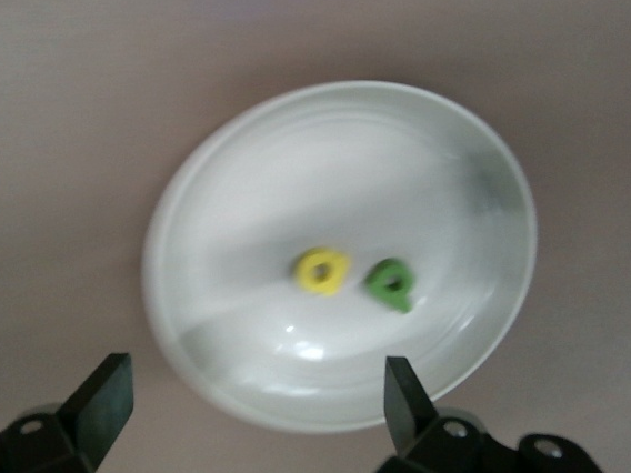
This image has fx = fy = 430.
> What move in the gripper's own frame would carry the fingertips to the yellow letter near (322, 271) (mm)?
right 29 mm, then up 17 mm, then forward 77 mm
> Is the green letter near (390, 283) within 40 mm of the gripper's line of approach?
no
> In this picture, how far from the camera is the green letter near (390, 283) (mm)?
247 mm
